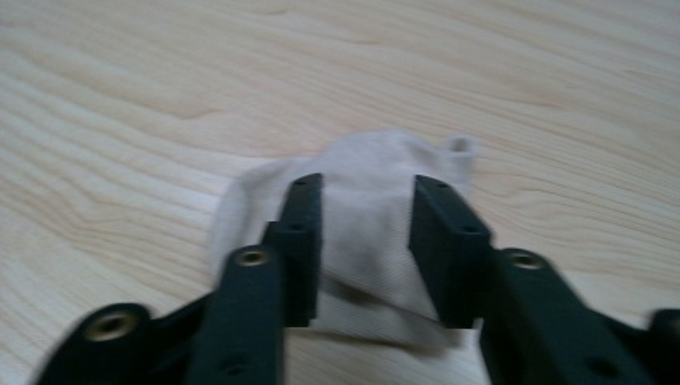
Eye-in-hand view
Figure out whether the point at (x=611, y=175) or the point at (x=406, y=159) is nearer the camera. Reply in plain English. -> Should be the point at (x=406, y=159).
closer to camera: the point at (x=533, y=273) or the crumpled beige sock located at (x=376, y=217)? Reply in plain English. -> the point at (x=533, y=273)
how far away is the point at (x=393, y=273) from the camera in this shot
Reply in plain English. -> Estimated at 11.2 cm.
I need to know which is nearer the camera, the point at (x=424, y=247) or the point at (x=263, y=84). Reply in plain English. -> I'd say the point at (x=424, y=247).
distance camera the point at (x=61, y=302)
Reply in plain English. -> Around 11.7 cm.
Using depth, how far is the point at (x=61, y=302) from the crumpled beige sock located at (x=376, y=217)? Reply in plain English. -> It comes to 11.0 cm.
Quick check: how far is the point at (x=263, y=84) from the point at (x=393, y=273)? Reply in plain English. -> Estimated: 12.6 cm.
